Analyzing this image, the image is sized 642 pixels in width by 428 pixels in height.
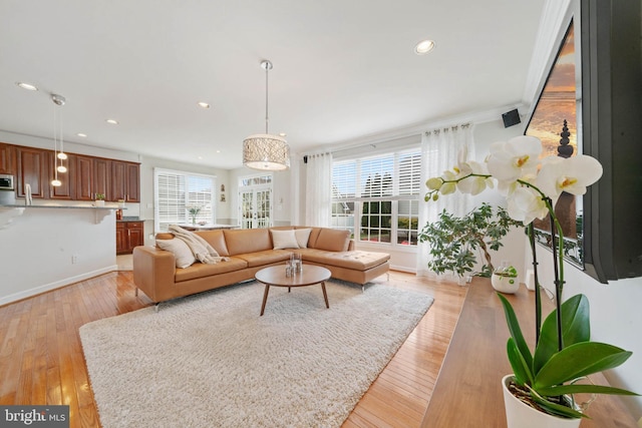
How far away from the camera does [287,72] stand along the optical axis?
7.72 feet

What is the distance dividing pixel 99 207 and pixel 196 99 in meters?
2.53

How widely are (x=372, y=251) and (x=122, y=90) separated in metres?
4.54

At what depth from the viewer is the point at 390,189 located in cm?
434

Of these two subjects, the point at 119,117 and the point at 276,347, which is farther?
the point at 119,117

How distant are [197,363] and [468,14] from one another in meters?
3.26

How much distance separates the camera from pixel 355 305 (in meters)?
2.63

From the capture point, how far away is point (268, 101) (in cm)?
297

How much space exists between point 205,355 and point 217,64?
2.63 meters

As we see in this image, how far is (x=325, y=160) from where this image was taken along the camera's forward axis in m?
5.02

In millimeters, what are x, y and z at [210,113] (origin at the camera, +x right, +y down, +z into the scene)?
(-1680, -1520, 3389)

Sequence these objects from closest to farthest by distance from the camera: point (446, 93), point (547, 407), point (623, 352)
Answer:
point (623, 352) → point (547, 407) → point (446, 93)

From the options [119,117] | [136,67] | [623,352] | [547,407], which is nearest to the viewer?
[623,352]

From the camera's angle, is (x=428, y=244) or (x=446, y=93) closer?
(x=446, y=93)

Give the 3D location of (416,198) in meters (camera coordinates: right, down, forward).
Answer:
(1.72, -0.27, 4.02)

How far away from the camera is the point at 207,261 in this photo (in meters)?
2.92

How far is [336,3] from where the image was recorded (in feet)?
5.20

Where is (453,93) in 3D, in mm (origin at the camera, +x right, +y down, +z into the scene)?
(1650, -1494, 2775)

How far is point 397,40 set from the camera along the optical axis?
6.25 ft

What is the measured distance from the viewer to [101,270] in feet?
12.6

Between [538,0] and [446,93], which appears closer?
[538,0]

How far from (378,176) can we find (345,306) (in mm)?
2771

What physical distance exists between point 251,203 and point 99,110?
14.2 ft
